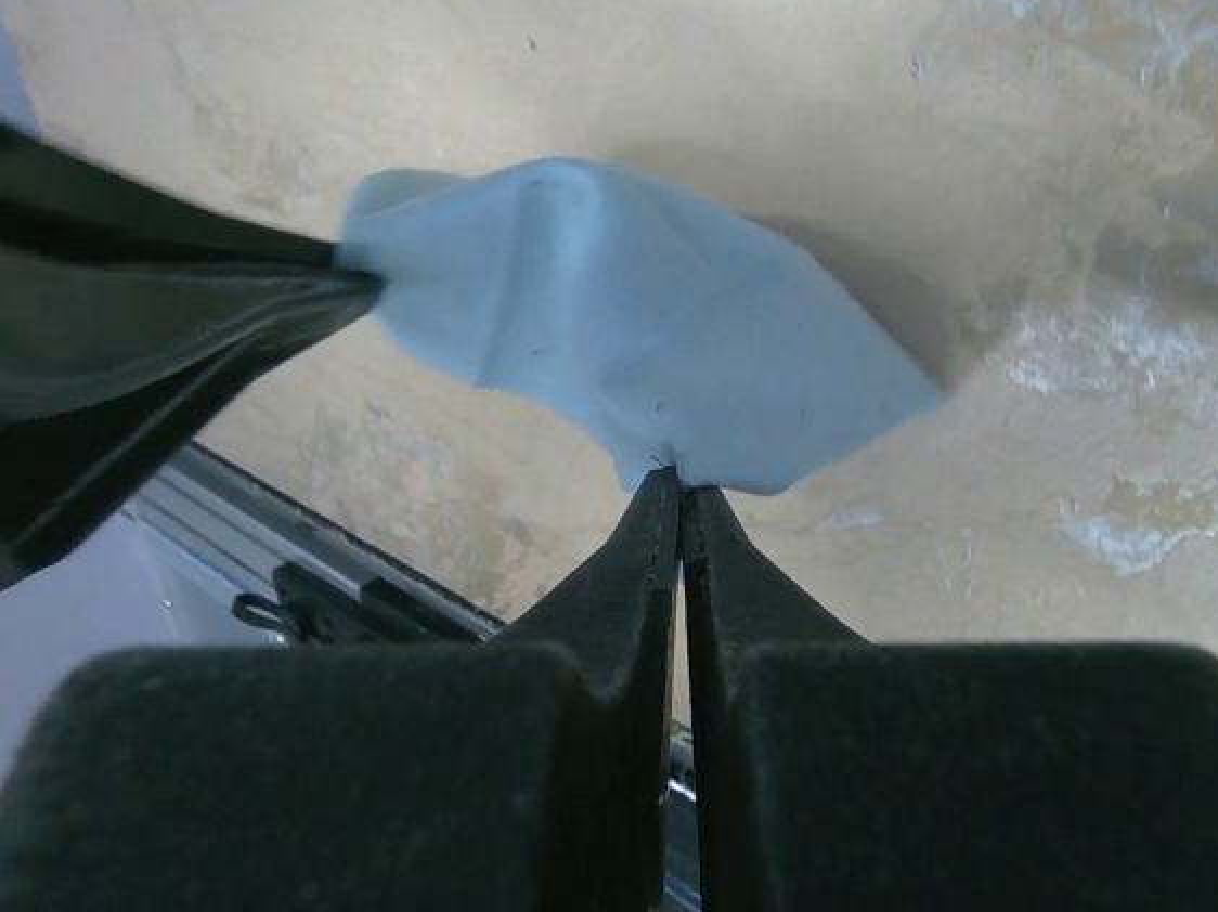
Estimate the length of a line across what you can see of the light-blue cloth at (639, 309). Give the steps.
Real size ~ 5.2 cm
Edge pixels: (570, 421), (706, 202)
Size in the image = sqrt((706 - 570)**2 + (421 - 202)**2) = 258 px
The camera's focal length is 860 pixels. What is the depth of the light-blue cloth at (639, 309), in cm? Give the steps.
Depth = focal length * real size / size in the image = 860 * 5.2 / 258 = 17.3 cm
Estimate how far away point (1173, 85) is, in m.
0.156
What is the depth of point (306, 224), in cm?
33.5
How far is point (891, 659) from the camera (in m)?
0.035
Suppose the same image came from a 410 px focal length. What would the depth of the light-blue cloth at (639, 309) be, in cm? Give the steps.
Depth = focal length * real size / size in the image = 410 * 5.2 / 258 = 8.3 cm
